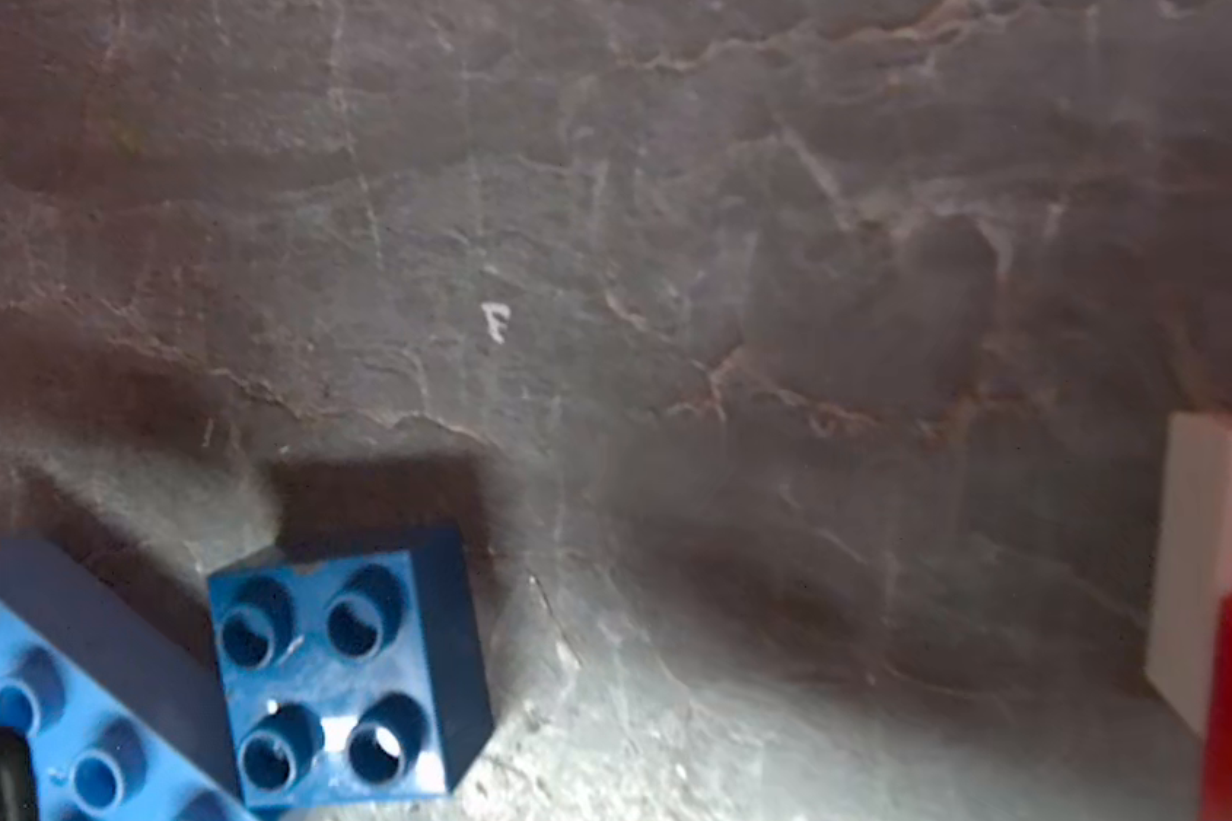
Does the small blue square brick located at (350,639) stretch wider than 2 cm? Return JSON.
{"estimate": true}
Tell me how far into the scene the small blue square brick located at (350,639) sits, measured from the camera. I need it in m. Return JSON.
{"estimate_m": 0.131}
